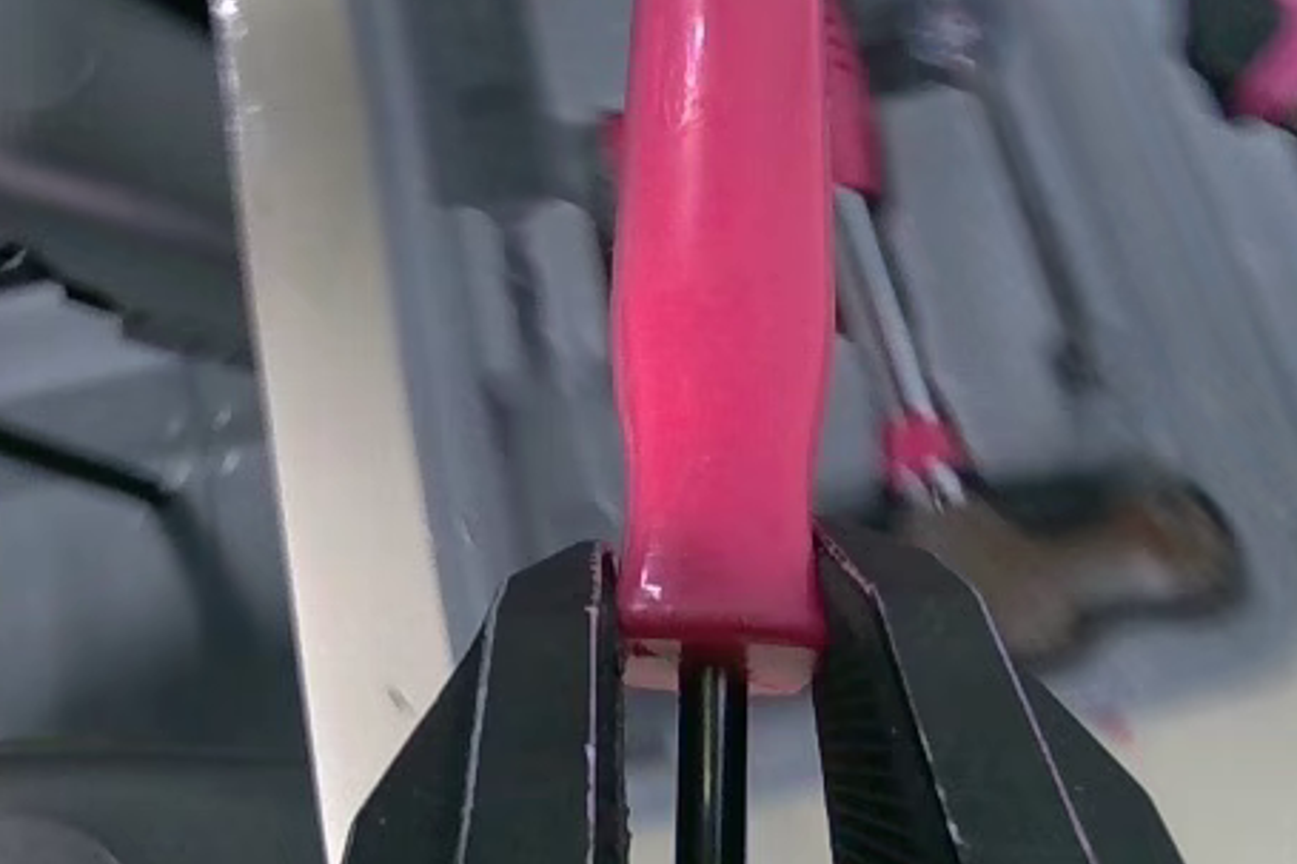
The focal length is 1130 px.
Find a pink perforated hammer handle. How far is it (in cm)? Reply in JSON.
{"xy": [725, 315], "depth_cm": 9.7}
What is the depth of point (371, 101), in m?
0.185
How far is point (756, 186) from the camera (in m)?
0.101
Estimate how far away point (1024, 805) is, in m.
0.061
